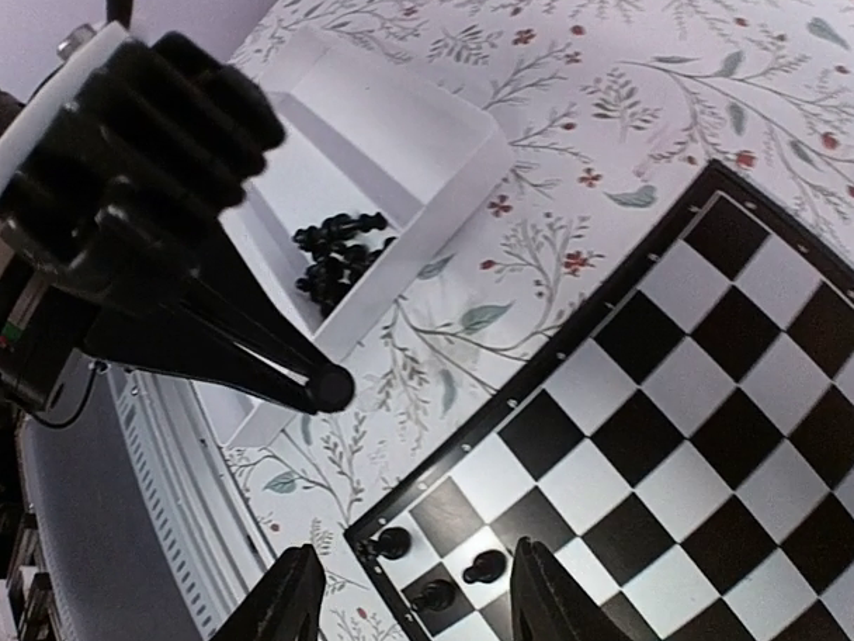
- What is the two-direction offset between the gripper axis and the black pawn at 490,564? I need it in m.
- Move 0.038 m to the right and 0.098 m down.
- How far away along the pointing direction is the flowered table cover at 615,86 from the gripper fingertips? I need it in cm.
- Estimated 21.6 cm.
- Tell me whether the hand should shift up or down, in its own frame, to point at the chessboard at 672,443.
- It's down.
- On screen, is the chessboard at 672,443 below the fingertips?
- No.
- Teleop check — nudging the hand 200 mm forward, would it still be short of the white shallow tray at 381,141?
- yes
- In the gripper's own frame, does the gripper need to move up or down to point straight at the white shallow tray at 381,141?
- It's up.
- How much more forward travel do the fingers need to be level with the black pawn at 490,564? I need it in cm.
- Something like 7.1 cm.
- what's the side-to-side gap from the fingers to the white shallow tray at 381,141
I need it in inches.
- My estimate is 0.7 in to the left.
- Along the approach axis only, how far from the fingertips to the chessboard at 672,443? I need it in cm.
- Still 7.5 cm.
